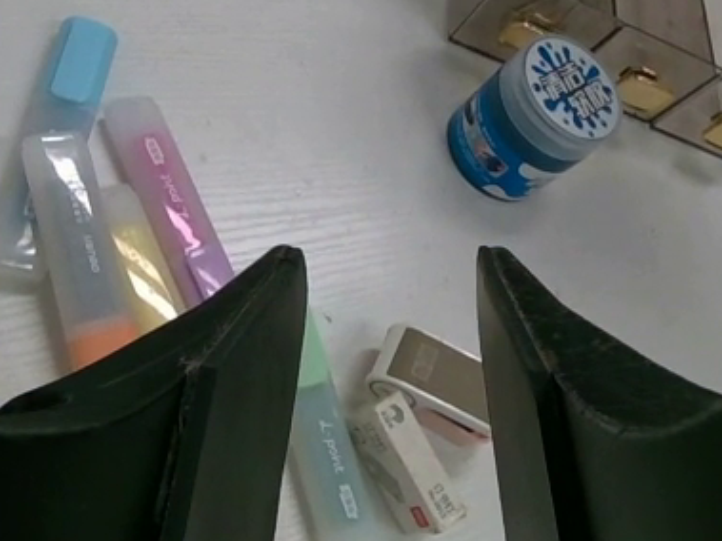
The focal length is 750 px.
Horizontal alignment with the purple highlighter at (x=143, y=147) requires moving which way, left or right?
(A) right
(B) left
(B) left

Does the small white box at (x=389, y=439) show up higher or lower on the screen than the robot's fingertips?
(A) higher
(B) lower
(B) lower

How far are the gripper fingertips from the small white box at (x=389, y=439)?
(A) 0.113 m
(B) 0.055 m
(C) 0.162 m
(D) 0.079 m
(C) 0.162 m

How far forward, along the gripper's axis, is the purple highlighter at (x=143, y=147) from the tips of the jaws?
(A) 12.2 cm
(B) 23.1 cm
(A) 12.2 cm

